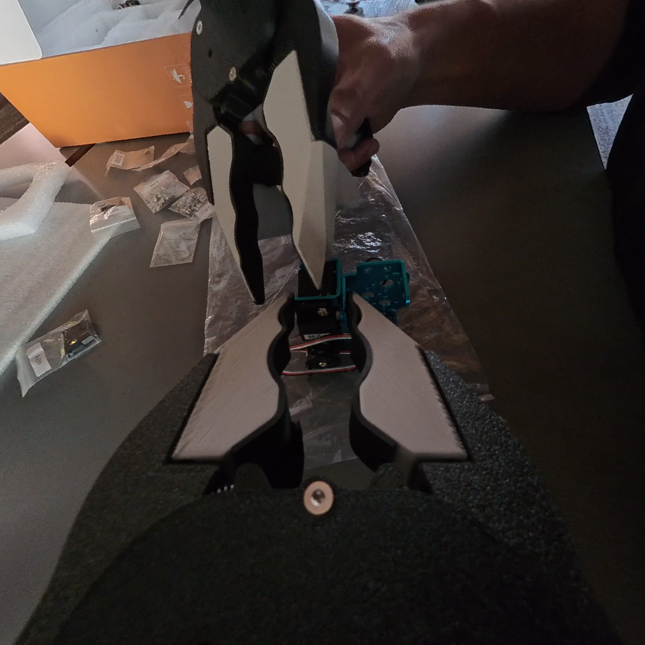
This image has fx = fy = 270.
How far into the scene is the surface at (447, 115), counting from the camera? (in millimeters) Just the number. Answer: 299
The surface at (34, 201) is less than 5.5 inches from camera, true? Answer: No
